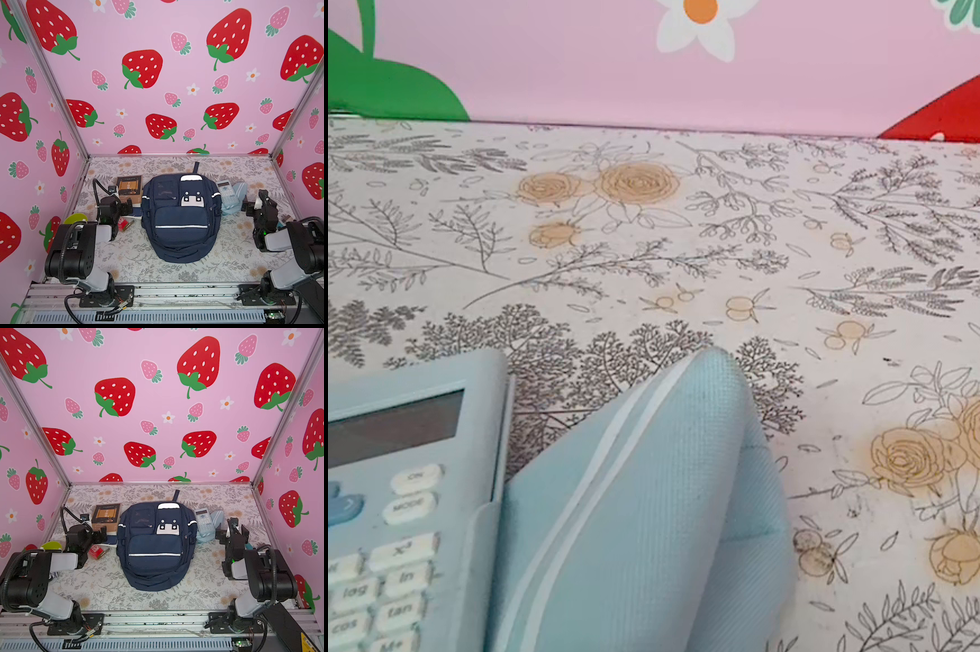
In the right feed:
Prompt: Estimate the camera's range to the pale blue fabric pouch at (650, 601).
A) 15.3 cm
B) 10.1 cm
Response: A)

Prompt: Please report the distance between the lens and point (684, 145).
A) 42.5 cm
B) 27.5 cm
Response: A)

Prompt: Who is nearer to the camera, point (439, 128) or point (963, 510)?
A) point (963, 510)
B) point (439, 128)
Response: A)

Prompt: which is nearer, point (410, 404) or point (735, 302)
A) point (410, 404)
B) point (735, 302)
Response: A)

Prompt: What's the depth to point (479, 409)?
A) 2.8 cm
B) 5.8 cm
C) 11.8 cm
D) 24.1 cm
Response: D)

Prompt: Please determine how far apart the pale blue fabric pouch at (650, 601) and point (684, 145) are.
A) 30.8 cm
B) 50.8 cm
C) 83.8 cm
Response: A)

